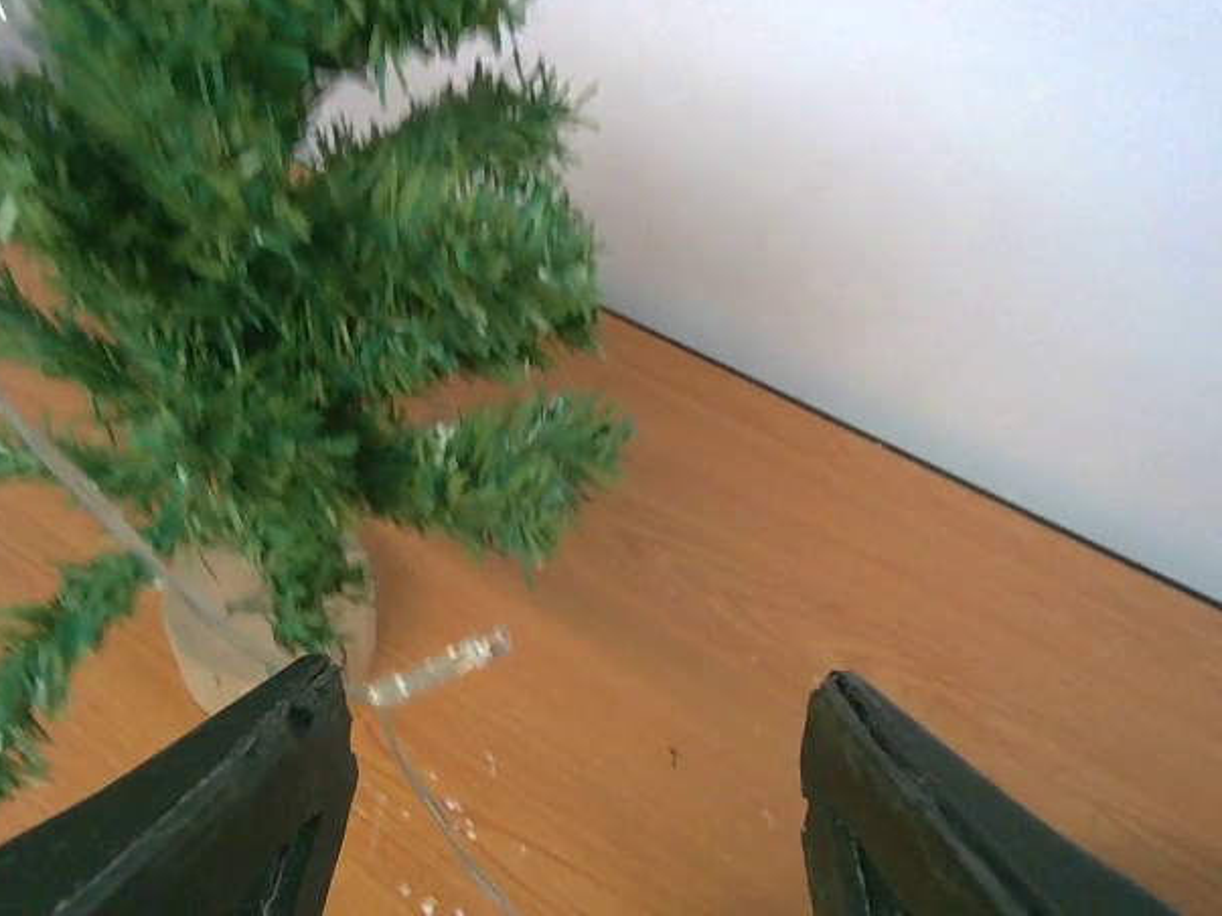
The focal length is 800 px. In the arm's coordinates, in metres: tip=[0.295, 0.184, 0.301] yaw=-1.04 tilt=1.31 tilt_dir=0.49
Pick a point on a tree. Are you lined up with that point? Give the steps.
Tree: pixel (252, 313)
Going straight down, the gripper lands: below the image
Offset right in the image ≈ -0.088 m
Offset up in the image ≈ 0.142 m
Image right, in the arm's axes = (cos(yaw), sin(yaw)) = (cos(-1.04), sin(-1.04)) = (0.506, -0.862)
Image up, in the arm's axes = (-sin(yaw), cos(yaw)) = (0.862, 0.506)
Move = offset right · image right + offset up · image up = -0.088 · (0.506, -0.862) + 0.142 · (0.862, 0.506) = (0.078, 0.148) m
New position = tip + move = (0.295, 0.184) + (0.078, 0.148) = (0.373, 0.332) m
Length of the move = √(0.078² + 0.148²) = 0.167 m
Lined up (within 0.02 m)? 0.167 ≥ 0.02, so no
